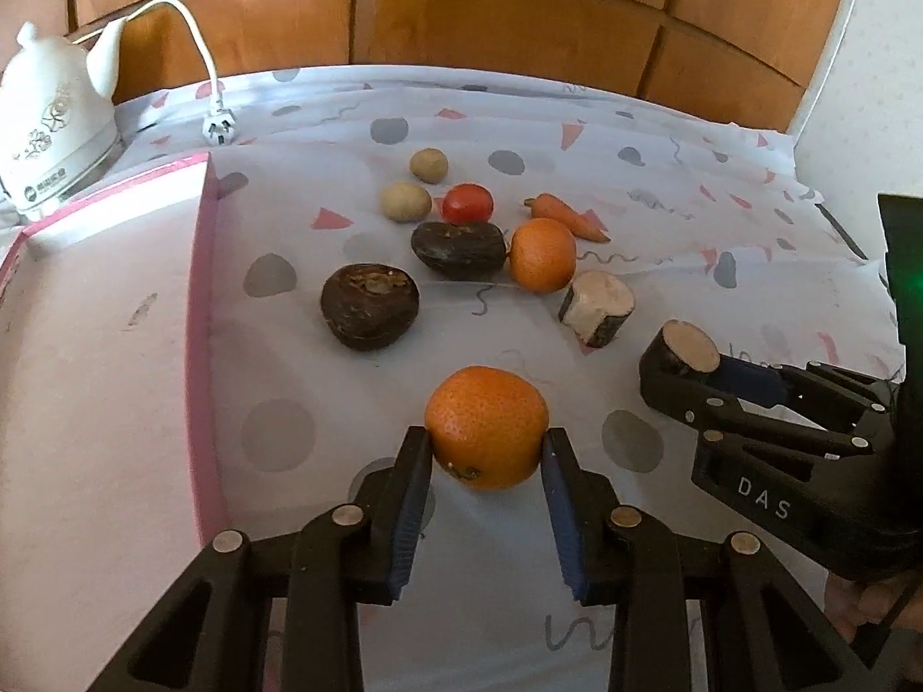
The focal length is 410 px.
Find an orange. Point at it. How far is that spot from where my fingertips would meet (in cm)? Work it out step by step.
Where the fingertips would meet: pixel (482, 435), depth ≈ 13.1 cm
Orange: pixel (485, 417), depth ≈ 11.6 cm
Ahead = object depth - fingertip depth = 11.6 - 13.1 = -1.5 cm
Right of the fingertips ≈ 0.1 cm
Down from the fingertips ≈ -0.9 cm
Straight-line distance = √(ahead² + right² + down²) = √((-1.5)² + 0.1² + (-0.9)²) = 1.8 cm
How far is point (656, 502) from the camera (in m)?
0.15
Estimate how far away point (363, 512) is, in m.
0.08
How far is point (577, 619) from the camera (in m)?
0.11
